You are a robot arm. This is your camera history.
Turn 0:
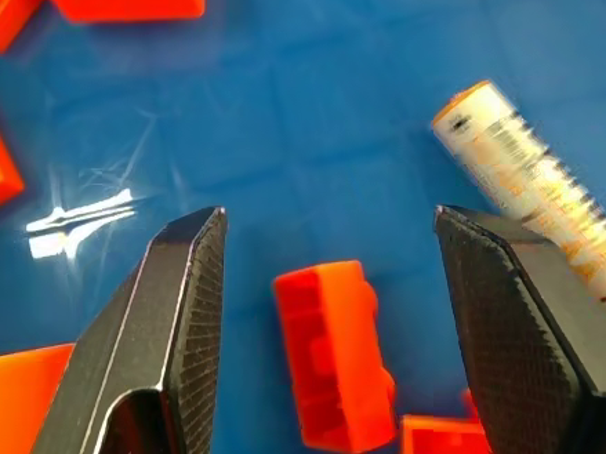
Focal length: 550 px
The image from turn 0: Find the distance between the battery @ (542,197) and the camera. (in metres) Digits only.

0.113

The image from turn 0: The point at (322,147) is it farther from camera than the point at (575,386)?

yes

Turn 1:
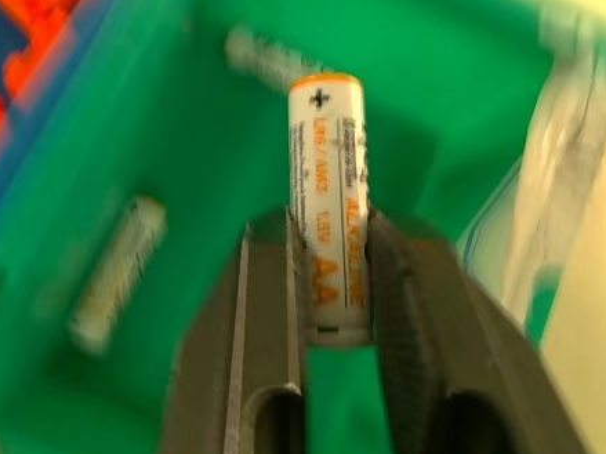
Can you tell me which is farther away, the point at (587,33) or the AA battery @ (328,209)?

point at (587,33)

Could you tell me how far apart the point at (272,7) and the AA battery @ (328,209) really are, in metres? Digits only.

0.099

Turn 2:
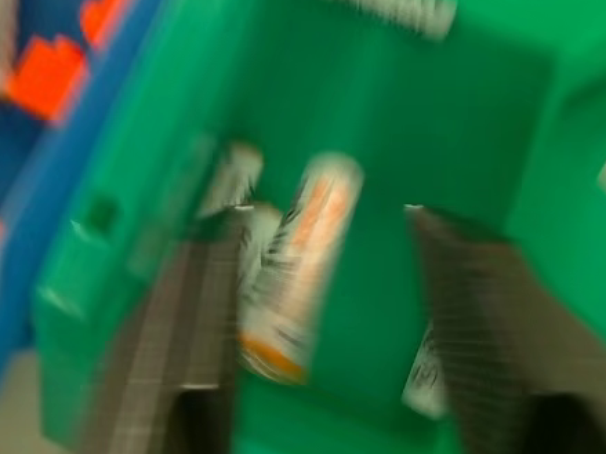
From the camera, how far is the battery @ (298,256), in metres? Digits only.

0.187

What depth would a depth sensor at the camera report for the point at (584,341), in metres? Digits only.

0.066

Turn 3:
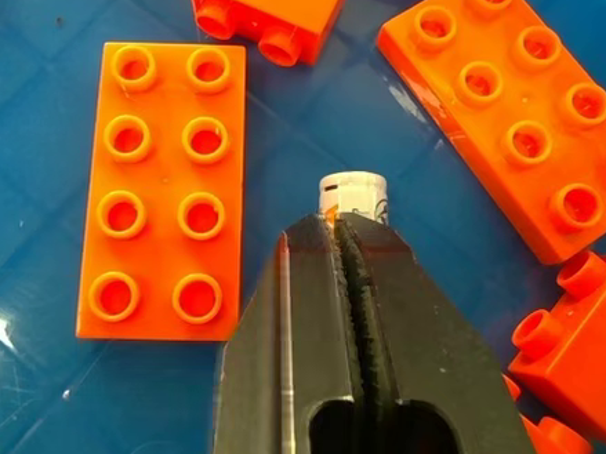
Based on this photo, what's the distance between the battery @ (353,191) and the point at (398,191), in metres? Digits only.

0.014

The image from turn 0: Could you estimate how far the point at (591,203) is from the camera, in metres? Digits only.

0.115

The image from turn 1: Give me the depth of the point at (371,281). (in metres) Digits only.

0.089

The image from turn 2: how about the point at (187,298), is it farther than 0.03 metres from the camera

yes

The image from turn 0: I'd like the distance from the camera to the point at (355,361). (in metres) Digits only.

0.102

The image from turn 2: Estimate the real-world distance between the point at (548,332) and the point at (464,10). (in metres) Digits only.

0.192

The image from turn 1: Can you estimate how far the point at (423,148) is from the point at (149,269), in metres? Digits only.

0.101

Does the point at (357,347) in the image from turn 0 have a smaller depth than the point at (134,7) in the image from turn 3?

yes

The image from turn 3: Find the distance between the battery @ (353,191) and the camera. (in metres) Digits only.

0.113

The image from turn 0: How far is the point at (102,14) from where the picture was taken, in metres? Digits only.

0.121

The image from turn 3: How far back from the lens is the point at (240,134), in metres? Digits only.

0.111

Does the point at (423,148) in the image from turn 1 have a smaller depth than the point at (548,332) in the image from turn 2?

no

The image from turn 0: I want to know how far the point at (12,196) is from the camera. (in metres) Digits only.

0.120

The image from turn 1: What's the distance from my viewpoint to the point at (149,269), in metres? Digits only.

0.169

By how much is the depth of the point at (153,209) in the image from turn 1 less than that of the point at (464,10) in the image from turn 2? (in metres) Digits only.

0.056

